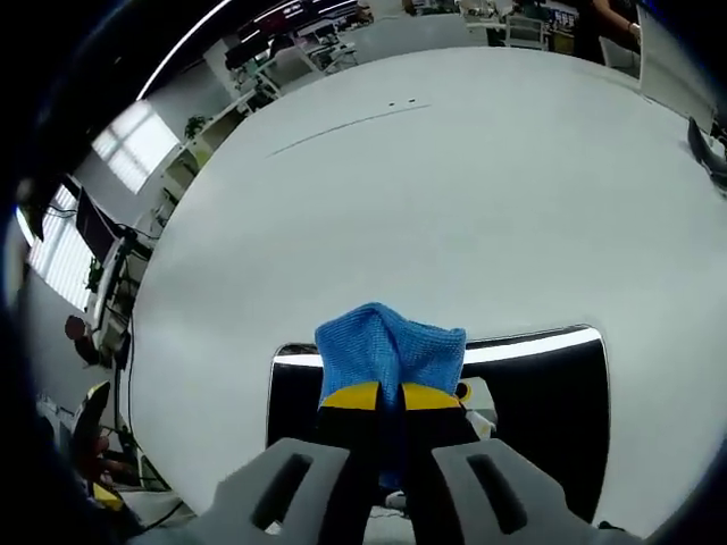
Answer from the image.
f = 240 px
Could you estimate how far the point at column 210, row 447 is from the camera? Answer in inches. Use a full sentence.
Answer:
In camera coordinates, the point at column 210, row 447 has a depth of 5.7 inches.
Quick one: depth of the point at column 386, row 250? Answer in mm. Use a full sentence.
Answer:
Seen from the camera, the point at column 386, row 250 lies at a depth of 183 millimeters.
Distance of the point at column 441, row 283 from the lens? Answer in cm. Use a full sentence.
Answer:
Along the camera's viewing axis, the point at column 441, row 283 is 15.5 centimeters out.
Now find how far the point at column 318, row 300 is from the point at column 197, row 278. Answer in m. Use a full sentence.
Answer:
The direct distance between the point at column 197, row 278 and the point at column 318, row 300 works out to 0.226 meters.
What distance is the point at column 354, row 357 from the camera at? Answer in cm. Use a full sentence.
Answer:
The z-distance from the camera to the point at column 354, row 357 is 11.3 centimeters.
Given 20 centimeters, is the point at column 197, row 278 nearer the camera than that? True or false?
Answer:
false
